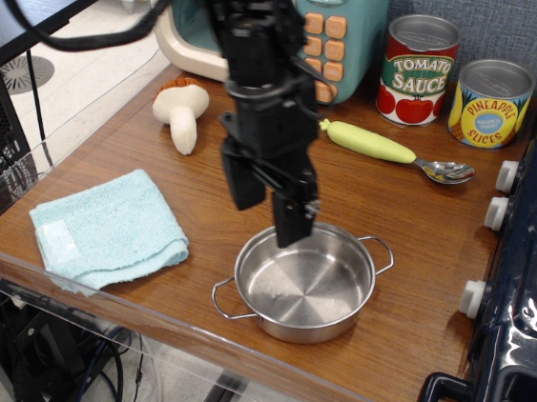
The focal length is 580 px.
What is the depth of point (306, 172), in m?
0.344
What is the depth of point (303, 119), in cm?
36.6
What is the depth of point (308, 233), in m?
0.397
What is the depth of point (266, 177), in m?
0.384
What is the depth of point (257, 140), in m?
0.357
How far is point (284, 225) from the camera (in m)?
0.370
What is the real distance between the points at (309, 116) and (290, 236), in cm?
7.8
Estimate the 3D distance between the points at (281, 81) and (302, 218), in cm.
9.4
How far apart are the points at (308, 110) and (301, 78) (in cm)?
2.3
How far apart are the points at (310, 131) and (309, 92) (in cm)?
2.7
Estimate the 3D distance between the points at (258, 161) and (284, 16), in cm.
10.5
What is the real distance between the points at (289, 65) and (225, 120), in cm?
6.6
